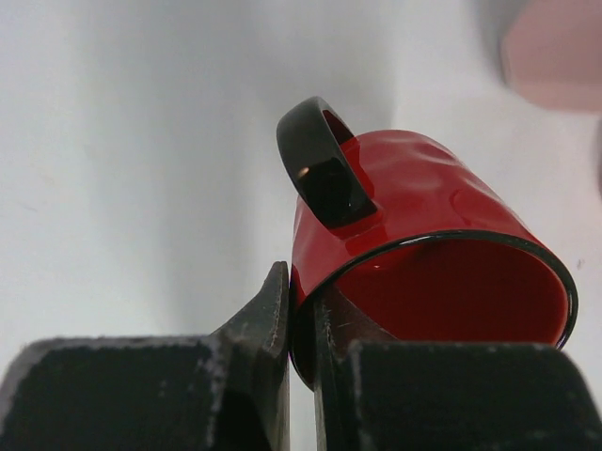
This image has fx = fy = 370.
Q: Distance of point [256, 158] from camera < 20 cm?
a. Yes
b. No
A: b
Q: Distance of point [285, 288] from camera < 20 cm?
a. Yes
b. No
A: a
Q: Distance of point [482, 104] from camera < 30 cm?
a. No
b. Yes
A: b
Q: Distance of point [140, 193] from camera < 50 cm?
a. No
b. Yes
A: b
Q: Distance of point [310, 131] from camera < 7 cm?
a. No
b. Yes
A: a
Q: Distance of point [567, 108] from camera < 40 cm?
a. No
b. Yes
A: b
